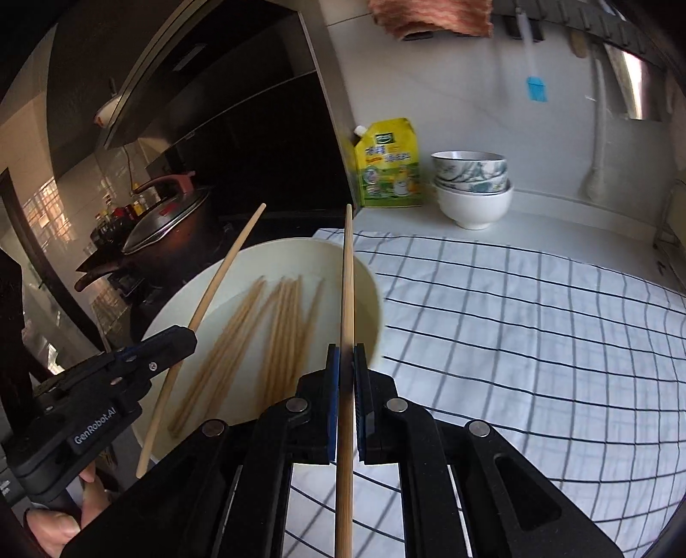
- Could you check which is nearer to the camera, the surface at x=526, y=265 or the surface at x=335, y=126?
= surface at x=526, y=265
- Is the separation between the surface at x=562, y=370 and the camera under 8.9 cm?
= no
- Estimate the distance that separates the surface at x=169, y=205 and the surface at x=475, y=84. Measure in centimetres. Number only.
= 54.9
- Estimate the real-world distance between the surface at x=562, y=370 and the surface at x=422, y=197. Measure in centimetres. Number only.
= 39.1
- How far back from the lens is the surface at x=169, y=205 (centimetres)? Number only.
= 34.8
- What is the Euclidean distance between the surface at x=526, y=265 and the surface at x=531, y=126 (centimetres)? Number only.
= 25.7
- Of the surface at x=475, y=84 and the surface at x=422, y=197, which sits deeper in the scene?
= surface at x=422, y=197
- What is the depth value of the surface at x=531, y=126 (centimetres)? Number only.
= 29.3
